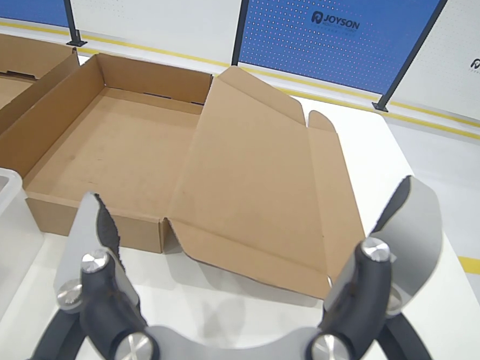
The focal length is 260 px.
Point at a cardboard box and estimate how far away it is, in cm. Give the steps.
Pixel: (250, 185)
Edge pixels: (18, 119), (354, 201)
Size in the image = sqrt((354 - 18)^2 + (201 - 119)^2) = 346 px
True size: about 48.1 cm
Depth = focal length * true size / size in the image = 260 * 48.1 / 346 = 36.1 cm
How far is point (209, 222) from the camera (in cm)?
27.1
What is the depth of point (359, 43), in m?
2.106
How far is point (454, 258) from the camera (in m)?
0.363
